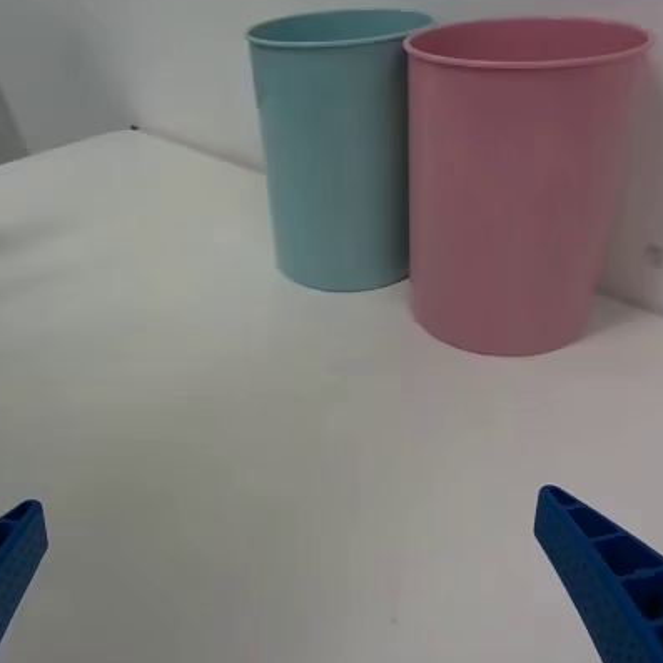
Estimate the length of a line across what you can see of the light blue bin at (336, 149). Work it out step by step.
True size ≈ 26.8 cm
Edge pixels: (339, 10), (339, 291)
Size in the image = 291 − 10 = 281 px
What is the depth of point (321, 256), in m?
0.60
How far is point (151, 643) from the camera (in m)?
0.34
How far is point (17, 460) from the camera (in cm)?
46.1
